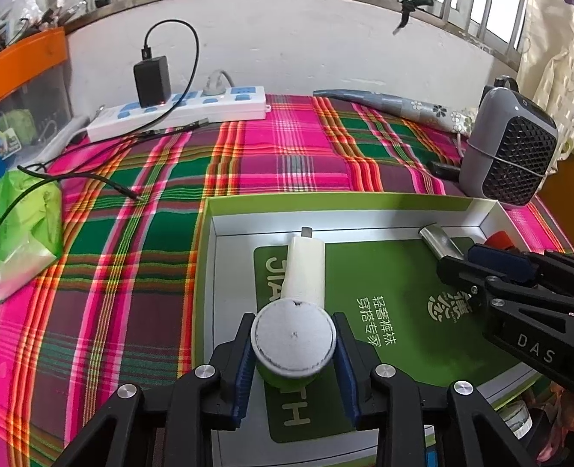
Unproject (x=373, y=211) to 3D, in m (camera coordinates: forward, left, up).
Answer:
(0.175, -0.060, 0.016)

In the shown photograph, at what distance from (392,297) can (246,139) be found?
0.22m

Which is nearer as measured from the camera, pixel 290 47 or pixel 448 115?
pixel 448 115

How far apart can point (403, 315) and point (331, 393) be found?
0.07 meters

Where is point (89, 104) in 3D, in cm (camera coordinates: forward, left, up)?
(39.2, 41.6, 28.3)

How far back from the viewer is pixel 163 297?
0.14 metres

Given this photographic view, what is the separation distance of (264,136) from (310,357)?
0.817ft

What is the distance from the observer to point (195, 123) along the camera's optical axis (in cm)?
29.3

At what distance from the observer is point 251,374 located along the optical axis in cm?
8.8

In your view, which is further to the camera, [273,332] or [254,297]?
[254,297]

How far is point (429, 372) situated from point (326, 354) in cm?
8.1

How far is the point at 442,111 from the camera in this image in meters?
0.33

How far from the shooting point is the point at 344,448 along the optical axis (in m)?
0.09

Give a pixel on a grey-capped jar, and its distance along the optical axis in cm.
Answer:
(292,340), 9.2 cm

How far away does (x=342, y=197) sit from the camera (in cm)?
16.3

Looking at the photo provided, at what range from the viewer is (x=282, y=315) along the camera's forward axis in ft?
0.32

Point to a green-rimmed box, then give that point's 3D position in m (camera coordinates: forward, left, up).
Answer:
[334, 203], at (0.166, -0.030, 0.019)

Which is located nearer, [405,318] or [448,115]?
[405,318]

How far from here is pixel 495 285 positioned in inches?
3.98
